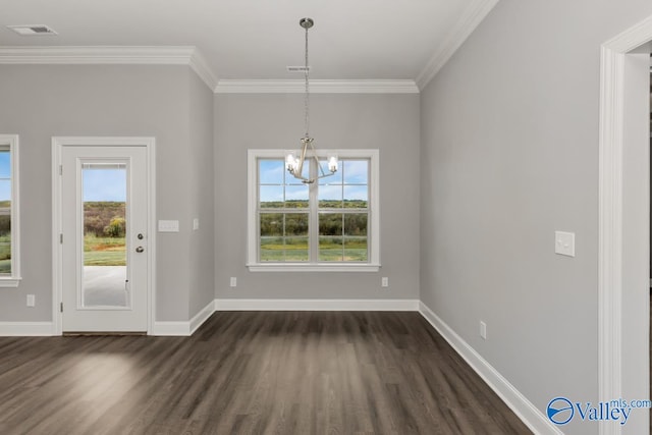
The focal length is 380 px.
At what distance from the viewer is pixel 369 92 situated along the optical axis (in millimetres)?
5023

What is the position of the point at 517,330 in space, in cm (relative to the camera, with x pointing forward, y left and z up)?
(257, -129, -76)

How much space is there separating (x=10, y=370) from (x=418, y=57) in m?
4.91

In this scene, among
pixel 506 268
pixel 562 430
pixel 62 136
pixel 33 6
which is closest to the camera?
pixel 562 430

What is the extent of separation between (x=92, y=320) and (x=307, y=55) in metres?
3.63

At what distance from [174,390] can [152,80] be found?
3111 millimetres

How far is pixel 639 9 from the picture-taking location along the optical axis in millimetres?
1600

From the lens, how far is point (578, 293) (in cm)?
196

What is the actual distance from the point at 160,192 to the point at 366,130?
8.73ft

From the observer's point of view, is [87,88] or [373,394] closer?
[373,394]

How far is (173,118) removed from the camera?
13.4 feet

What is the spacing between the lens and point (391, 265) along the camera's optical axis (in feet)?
16.7

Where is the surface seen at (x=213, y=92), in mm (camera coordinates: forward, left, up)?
(4984, 1474, 1641)

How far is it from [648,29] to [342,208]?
3869mm

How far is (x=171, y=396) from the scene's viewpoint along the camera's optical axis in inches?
108

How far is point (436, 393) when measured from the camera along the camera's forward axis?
9.14 ft

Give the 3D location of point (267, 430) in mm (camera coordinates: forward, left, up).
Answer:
(2328, 358, -1302)

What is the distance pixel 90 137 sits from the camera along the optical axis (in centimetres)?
406

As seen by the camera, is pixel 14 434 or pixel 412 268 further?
pixel 412 268

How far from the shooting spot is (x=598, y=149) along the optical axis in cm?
181

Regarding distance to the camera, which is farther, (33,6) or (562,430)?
(33,6)

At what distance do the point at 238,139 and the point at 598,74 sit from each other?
161 inches

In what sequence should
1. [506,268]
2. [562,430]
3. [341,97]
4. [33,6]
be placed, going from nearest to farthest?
[562,430] → [506,268] → [33,6] → [341,97]
